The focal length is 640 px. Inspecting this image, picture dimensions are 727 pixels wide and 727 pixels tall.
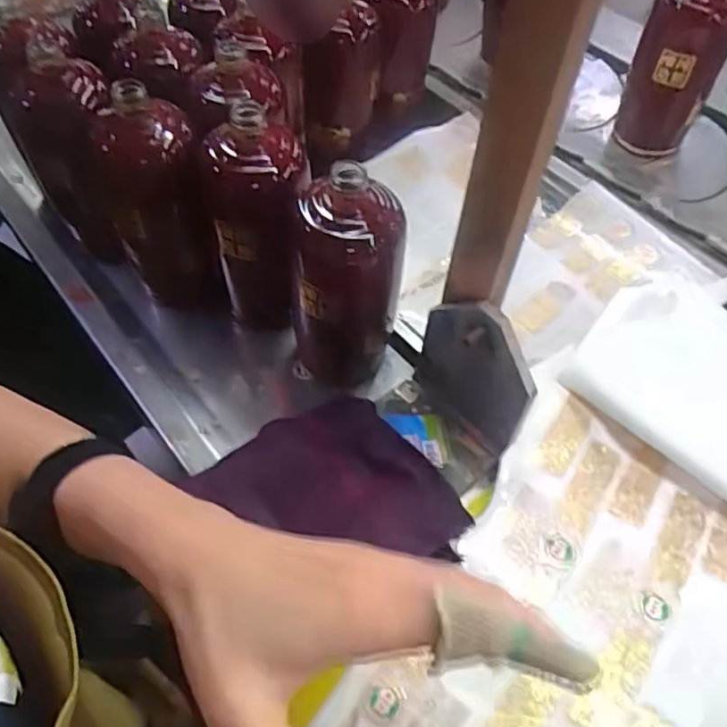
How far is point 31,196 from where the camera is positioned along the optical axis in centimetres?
67.2

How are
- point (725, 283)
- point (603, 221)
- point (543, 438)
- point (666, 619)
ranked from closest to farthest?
point (666, 619)
point (543, 438)
point (725, 283)
point (603, 221)

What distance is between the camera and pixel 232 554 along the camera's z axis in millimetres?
280

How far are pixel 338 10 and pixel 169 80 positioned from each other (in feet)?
0.590

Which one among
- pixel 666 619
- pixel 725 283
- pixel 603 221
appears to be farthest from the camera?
pixel 603 221

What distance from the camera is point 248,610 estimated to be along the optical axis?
25.9 cm

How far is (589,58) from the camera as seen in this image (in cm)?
75.0

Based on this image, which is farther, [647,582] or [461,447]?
[461,447]

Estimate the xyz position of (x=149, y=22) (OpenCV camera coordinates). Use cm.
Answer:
(-17.7, -28.3, 52.5)

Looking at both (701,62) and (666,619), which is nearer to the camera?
(666,619)

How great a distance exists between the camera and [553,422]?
0.495 m

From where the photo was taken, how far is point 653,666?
406mm

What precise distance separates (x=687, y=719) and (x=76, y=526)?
37.2 cm

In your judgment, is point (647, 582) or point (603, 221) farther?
point (603, 221)

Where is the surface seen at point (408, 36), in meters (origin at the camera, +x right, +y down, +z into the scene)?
(0.049, -0.357, 0.687)

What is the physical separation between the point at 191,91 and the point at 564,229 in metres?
0.374

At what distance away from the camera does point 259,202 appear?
0.452 metres

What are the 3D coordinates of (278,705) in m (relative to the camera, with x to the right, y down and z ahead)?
(-0.031, 0.124, 0.236)

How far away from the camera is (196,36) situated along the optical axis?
564 millimetres

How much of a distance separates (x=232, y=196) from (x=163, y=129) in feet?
0.306

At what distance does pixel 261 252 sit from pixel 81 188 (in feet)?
0.636

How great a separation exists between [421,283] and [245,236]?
0.657 ft

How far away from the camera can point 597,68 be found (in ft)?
2.496
